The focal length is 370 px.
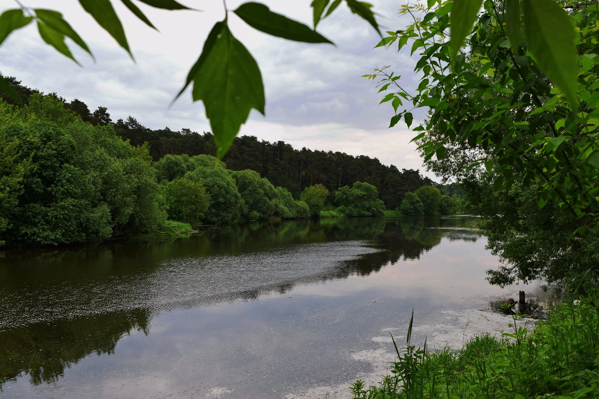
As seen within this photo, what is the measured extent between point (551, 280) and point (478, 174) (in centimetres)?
491

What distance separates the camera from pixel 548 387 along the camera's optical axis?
265 centimetres

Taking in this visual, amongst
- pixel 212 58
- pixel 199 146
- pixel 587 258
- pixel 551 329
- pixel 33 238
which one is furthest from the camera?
pixel 199 146

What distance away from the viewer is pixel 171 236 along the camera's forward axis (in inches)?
1502

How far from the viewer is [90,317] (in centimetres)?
1405

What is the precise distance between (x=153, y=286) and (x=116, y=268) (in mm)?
4294

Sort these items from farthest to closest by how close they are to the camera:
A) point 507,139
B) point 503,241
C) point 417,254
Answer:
point 417,254 → point 503,241 → point 507,139

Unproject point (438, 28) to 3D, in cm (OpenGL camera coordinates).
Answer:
(90, 111, -238)

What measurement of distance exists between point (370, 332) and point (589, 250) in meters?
7.27

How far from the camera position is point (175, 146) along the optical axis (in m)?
74.7

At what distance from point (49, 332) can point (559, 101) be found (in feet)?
50.6

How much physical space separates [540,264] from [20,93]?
51.4 meters

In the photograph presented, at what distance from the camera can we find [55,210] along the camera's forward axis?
25328mm

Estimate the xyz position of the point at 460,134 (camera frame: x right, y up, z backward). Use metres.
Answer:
(1.12, 0.45, -2.54)

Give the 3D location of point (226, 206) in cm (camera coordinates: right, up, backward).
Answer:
(-1131, -105, -5697)

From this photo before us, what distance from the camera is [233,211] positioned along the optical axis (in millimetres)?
57219

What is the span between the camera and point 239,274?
72.6ft

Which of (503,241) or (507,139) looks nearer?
(507,139)

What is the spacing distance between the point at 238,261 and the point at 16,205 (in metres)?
15.3

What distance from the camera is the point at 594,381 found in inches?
79.2

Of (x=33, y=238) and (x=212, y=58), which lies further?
(x=33, y=238)

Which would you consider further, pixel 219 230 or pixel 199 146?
pixel 199 146

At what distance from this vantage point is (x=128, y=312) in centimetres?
1491
